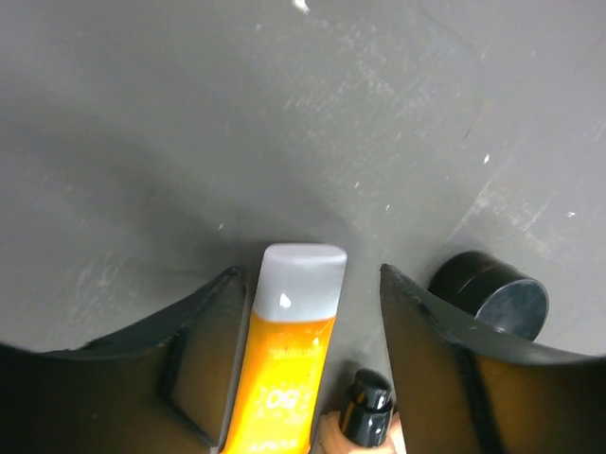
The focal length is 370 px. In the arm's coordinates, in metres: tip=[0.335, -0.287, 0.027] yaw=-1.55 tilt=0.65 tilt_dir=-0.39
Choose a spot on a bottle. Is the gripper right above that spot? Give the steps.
Bottle: at (297, 295)
Where the gripper would land: (310, 275)
Error right in the picture ≈ -0.007 m
Error up in the picture ≈ -0.005 m
Picture right, in the arm's axes = (cos(yaw), sin(yaw)) = (cos(-1.55), sin(-1.55)) = (0.021, -1.000)
Picture up, in the arm's axes = (-sin(yaw), cos(yaw)) = (1.000, 0.021)
Move = error right * picture right + error up * picture up = -0.007 * (0.021, -1.000) + (-0.005) * (1.000, 0.021) = (-0.005, 0.007) m
Goal = tip + move = (0.335, -0.287) + (-0.005, 0.007) = (0.330, -0.280) m
Length of the move = sqrt((-0.005)^2 + 0.007^2) = 0.009 m
Lined up (within 0.02 m)? 0.009 < 0.02, so yes
